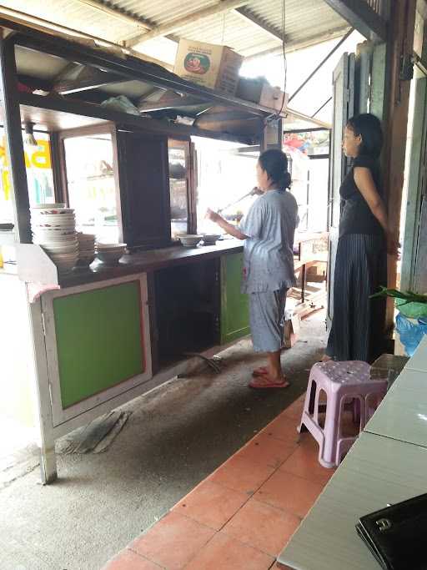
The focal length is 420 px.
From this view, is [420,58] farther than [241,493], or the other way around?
[420,58]

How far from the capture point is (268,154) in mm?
2877

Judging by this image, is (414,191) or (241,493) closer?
(241,493)

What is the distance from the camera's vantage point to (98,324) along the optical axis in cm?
236

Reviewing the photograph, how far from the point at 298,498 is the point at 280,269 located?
1520 millimetres

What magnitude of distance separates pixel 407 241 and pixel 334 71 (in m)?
1.93

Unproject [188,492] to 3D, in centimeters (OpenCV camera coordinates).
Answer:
(-13, 106, 215)

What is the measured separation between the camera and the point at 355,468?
849 mm

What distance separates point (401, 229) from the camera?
478cm

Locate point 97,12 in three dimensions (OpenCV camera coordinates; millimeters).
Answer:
(-944, -2230, 3449)

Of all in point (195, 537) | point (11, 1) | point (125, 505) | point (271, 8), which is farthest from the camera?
point (271, 8)

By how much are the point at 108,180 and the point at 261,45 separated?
8.79ft

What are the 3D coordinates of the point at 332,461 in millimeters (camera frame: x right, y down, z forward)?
(590, 878, 2096)

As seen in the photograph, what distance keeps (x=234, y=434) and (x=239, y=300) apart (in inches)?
53.2

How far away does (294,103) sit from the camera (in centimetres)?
586

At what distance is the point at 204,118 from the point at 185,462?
2730 mm

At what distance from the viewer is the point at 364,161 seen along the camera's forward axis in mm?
2779

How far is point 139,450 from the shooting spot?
2.53 metres

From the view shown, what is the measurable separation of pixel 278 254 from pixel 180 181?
114 cm

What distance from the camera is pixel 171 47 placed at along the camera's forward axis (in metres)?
4.25

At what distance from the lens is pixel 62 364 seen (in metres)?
2.19

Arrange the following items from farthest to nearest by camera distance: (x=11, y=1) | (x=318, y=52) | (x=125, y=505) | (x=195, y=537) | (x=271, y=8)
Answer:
1. (x=318, y=52)
2. (x=271, y=8)
3. (x=11, y=1)
4. (x=125, y=505)
5. (x=195, y=537)

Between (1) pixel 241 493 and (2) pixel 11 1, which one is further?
(2) pixel 11 1
